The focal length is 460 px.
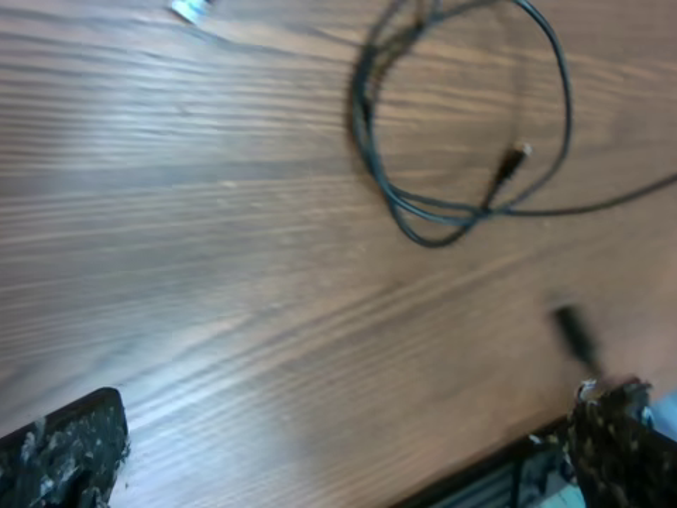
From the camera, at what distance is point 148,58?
22.3cm

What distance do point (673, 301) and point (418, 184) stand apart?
454mm

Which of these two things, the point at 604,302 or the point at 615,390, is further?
the point at 615,390

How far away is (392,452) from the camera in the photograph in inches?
14.80

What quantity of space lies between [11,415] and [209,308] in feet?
0.353

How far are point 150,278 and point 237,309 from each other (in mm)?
54

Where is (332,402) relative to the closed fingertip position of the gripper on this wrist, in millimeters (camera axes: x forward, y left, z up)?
(237, 7, -74)

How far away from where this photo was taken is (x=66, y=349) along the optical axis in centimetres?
23.8

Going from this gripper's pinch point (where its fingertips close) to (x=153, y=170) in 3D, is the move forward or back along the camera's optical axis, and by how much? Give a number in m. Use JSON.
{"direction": "forward", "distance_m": 0.141}

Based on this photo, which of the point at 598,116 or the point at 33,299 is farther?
the point at 598,116

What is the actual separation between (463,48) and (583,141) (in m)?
0.163

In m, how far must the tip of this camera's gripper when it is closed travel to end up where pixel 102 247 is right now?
0.188

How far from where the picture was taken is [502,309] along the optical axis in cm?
39.9

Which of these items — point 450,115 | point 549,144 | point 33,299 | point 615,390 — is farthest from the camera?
point 615,390

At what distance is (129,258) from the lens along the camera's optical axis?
0.241 meters

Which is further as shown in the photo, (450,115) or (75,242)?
(450,115)

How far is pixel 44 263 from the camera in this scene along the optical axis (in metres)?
0.224

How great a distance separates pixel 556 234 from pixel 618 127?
0.119 metres

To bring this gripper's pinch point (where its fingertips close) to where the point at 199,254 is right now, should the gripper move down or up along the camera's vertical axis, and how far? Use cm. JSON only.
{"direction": "up", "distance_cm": 3.3}

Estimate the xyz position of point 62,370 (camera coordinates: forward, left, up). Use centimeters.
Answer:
(23.9, 14.2, -6.0)

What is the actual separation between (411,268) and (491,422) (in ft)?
0.666

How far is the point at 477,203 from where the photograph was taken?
0.353 metres

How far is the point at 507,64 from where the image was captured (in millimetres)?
332

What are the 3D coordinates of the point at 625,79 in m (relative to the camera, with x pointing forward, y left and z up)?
(0.406, -0.262, 0.159)

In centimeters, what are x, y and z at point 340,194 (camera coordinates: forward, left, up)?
(29.2, -0.2, 3.8)

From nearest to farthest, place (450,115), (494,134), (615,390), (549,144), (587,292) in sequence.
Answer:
(450,115) < (494,134) < (549,144) < (587,292) < (615,390)

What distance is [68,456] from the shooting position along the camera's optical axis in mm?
78
